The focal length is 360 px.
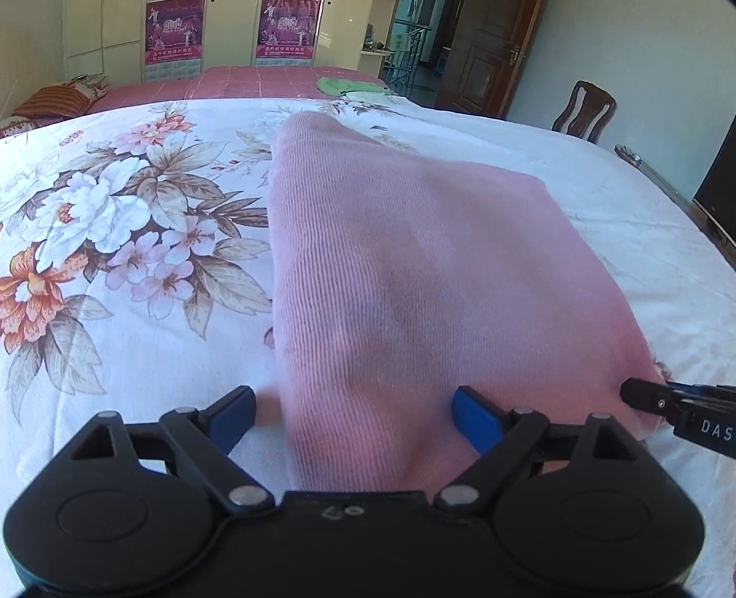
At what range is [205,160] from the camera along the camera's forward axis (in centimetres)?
27.8

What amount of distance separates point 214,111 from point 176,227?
0.233 metres

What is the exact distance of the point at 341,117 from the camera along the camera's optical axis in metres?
0.391

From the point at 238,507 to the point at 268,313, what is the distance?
131 millimetres

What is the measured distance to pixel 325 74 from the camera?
1555mm

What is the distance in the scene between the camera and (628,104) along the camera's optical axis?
5.139 feet

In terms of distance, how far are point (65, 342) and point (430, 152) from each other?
0.374m

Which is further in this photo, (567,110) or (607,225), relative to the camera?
(567,110)

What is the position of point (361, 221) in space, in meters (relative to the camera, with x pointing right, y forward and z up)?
(-0.003, 0.172, 0.038)

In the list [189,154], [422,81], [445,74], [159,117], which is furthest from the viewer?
[422,81]

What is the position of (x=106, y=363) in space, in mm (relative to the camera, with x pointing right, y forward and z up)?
(-125, 136, -30)

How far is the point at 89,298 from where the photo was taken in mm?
156

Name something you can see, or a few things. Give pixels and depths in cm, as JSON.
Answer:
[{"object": "green cloth", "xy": [350, 85], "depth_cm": 136.3}, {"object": "folded pink knit garment", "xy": [413, 271], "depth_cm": 16.5}, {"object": "white floral bedsheet", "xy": [101, 223], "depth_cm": 20.2}, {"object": "pink cover", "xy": [250, 81], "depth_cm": 130.2}, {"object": "wooden chair", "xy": [583, 110], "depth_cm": 188.0}, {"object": "dark door", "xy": [490, 50], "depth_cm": 239.9}]

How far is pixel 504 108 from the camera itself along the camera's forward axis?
251.4 centimetres

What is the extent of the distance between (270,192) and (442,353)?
12.5 centimetres

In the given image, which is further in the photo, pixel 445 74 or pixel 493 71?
pixel 445 74

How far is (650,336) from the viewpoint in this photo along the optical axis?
0.783 feet

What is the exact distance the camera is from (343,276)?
0.487ft
